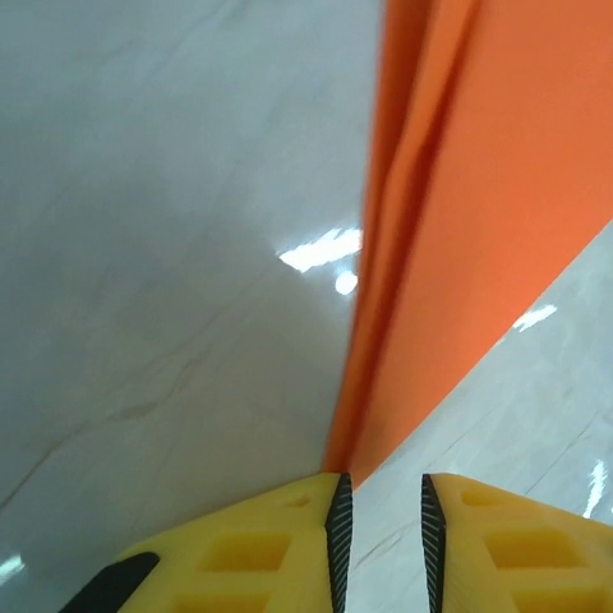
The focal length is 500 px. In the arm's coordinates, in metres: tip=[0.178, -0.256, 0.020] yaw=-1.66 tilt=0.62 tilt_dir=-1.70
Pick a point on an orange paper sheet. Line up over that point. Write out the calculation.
Orange paper sheet: at (529, 114)
Spot straight below the gripper: (366, 477)
Offset right in the picture ≈ 0.031 m
Offset up in the picture ≈ 0.064 m
Picture right, in the arm's axes = (cos(yaw), sin(yaw)) = (cos(-1.66), sin(-1.66)) = (-0.089, -0.996)
Picture up, in the arm's axes = (-sin(yaw), cos(yaw)) = (0.996, -0.089)
Move = offset right × picture right + offset up × picture up = 0.031 × (-0.089, -0.996) + 0.064 × (0.996, -0.089) = (0.061, -0.037) m
New position = tip + move = (0.178, -0.256) + (0.061, -0.037) = (0.239, -0.293) m
Distance to move = √(0.061² + (-0.037)²) = 0.071 m
Lined up before the move (within 0.02 m)? 0.071 ≥ 0.02, so no
